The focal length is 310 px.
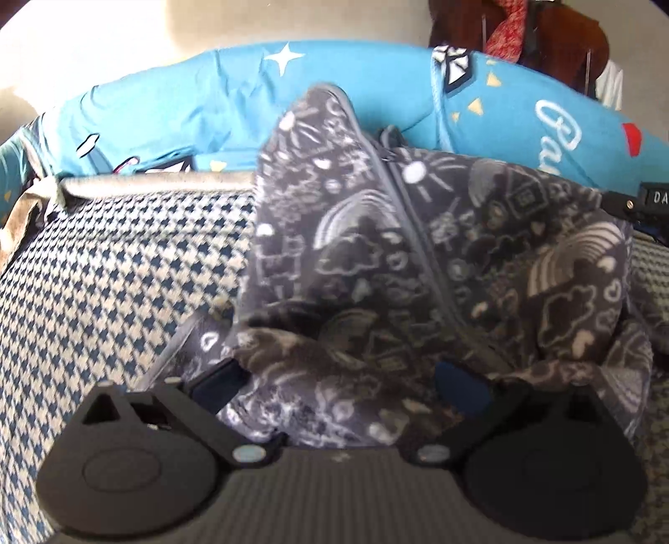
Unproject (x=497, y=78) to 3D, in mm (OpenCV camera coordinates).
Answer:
(193, -260, 284)

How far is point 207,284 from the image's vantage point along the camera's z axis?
0.259 m

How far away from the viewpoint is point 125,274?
26.1 cm

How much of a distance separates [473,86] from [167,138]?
0.398 meters

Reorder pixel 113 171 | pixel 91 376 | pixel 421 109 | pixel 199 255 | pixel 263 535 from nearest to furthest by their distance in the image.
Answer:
pixel 263 535 < pixel 91 376 < pixel 199 255 < pixel 421 109 < pixel 113 171

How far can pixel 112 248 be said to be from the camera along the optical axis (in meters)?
0.274

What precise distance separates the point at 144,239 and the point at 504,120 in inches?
17.53

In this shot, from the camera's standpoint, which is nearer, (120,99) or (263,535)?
(263,535)

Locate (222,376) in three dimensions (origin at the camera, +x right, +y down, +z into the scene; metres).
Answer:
(-0.046, 0.034, 0.112)

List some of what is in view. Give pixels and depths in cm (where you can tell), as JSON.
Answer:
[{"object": "dark grey patterned fleece garment", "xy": [418, 272]}, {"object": "houndstooth mattress", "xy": [105, 284], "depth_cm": 25.4}]

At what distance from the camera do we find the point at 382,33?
0.931 m

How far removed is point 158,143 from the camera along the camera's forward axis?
34.0 centimetres

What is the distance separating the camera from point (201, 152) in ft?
1.131

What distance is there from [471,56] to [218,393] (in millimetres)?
429

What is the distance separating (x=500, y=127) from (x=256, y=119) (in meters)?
0.301

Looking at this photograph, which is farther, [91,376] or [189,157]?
[189,157]

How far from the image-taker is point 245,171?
35.1cm

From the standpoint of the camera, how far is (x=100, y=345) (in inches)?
8.44
